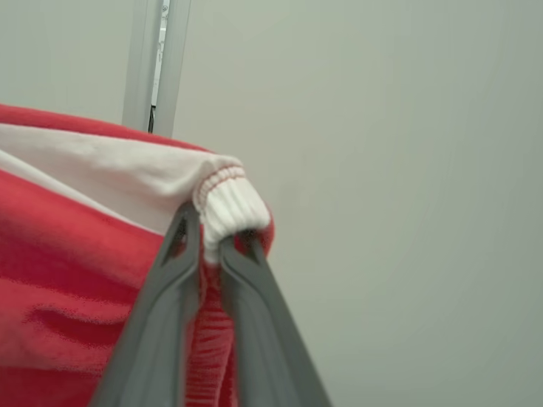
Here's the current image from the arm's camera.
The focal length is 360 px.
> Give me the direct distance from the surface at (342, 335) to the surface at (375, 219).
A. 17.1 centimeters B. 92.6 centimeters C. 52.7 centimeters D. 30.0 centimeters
A
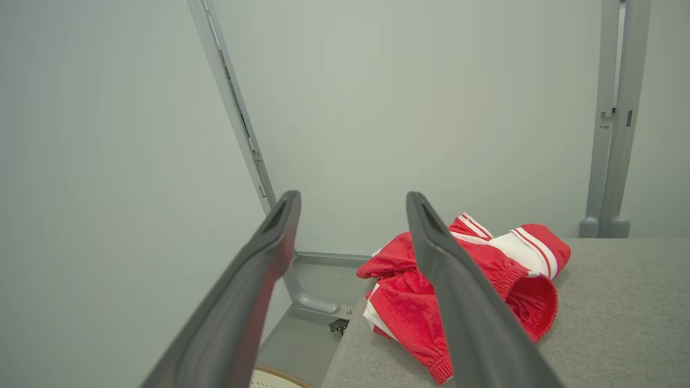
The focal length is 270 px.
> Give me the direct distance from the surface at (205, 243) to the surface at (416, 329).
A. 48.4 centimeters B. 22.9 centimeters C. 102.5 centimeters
A
